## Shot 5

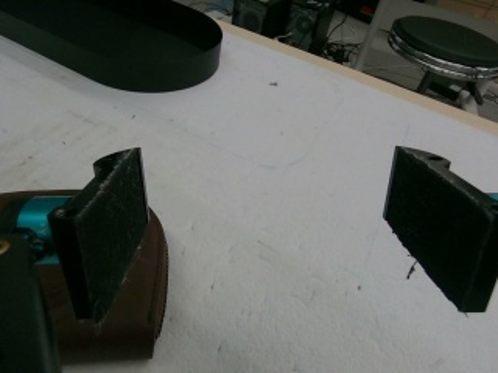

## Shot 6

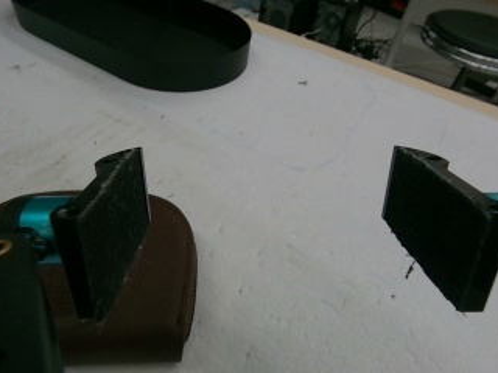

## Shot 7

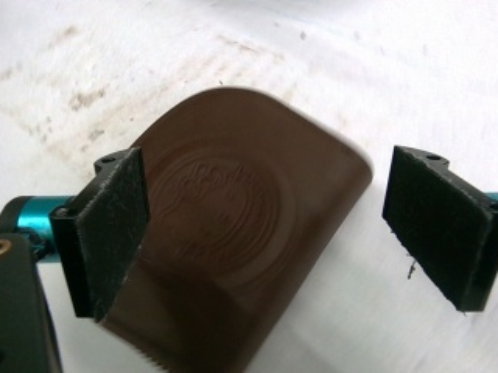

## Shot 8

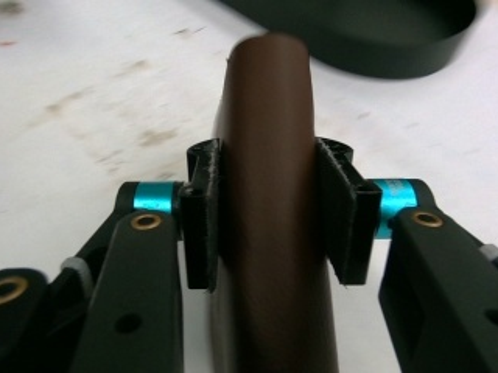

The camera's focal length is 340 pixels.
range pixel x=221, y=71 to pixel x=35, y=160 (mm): 134
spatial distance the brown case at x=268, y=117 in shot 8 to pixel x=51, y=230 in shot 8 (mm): 130
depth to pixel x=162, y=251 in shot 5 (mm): 168
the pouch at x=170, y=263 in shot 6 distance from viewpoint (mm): 158
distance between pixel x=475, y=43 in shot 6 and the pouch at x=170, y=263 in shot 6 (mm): 919
